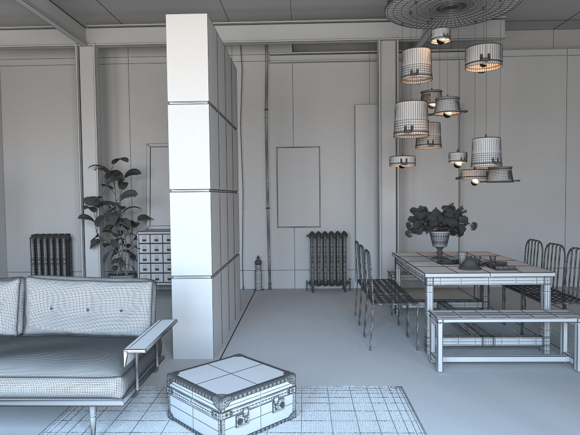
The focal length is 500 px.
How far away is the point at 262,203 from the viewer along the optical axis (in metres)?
8.34

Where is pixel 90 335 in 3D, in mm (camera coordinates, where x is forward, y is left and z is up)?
(3786, 1501, -886)

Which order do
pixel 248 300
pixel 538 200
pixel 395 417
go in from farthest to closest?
1. pixel 538 200
2. pixel 248 300
3. pixel 395 417

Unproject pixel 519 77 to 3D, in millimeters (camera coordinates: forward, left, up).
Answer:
(8140, -3722, 2272)

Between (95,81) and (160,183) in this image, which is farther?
(160,183)

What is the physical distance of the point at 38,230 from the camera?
333 inches

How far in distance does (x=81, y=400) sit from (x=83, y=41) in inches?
238

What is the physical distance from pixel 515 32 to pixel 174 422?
8.27 m

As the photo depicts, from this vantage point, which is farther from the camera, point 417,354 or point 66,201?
point 66,201

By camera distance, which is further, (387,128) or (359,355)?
(387,128)

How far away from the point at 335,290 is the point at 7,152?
5.93m

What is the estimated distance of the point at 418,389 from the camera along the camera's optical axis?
3984 millimetres

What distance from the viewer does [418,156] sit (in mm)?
8072

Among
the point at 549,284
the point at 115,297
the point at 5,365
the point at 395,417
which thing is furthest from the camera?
the point at 549,284

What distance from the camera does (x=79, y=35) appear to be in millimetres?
7445

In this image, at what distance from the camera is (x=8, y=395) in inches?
123

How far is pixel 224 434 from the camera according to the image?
121 inches

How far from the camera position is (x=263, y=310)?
6796 mm

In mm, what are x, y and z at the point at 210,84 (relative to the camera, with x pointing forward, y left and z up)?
(4770, 756, 1261)

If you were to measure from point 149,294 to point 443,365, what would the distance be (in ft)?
8.73

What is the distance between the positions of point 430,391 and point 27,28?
760cm

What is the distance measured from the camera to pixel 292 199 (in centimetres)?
831

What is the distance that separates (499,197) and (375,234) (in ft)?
7.03
